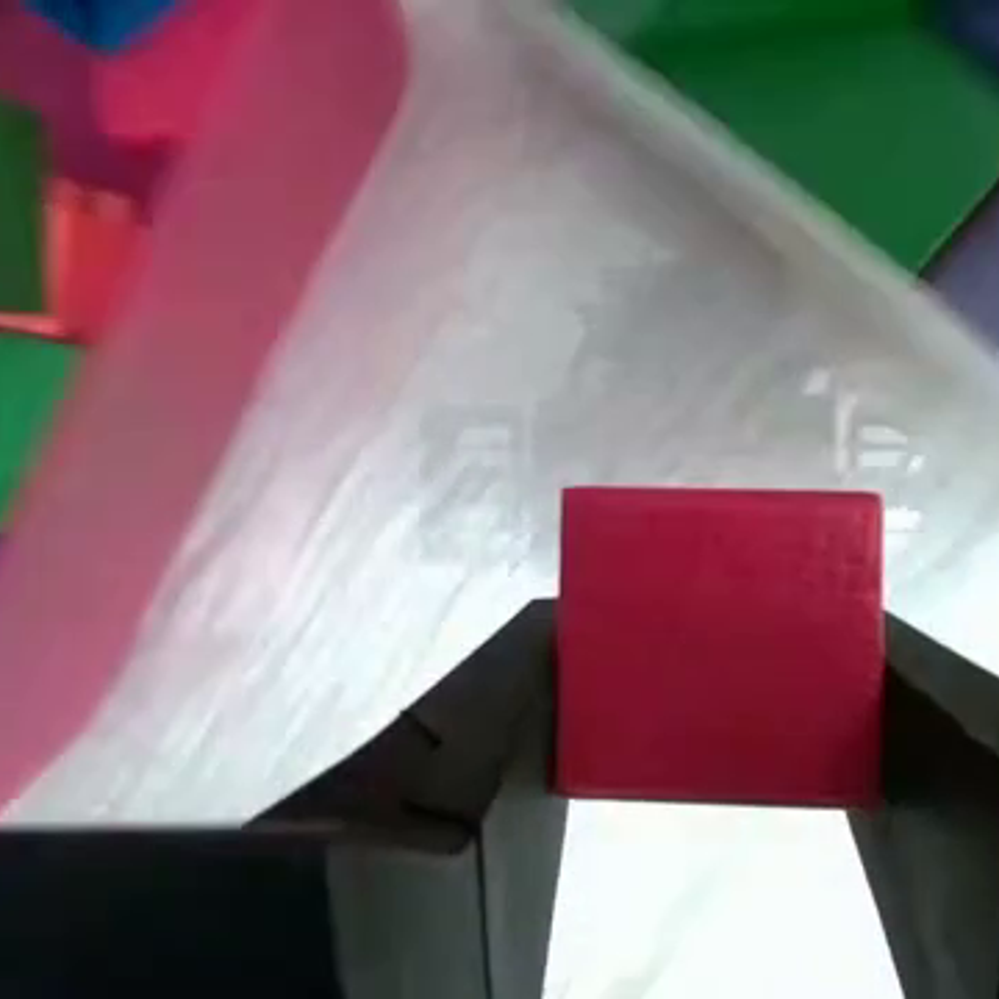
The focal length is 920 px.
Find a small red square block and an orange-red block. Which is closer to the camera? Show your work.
Small red square block: pixel (722, 639), depth ~ 8.4 cm
Orange-red block: pixel (92, 217), depth ~ 13.7 cm
Comparison: 8.4 < 13.7
Closer: small red square block
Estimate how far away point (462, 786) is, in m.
0.065
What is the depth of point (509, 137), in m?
0.162
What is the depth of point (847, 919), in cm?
18.1
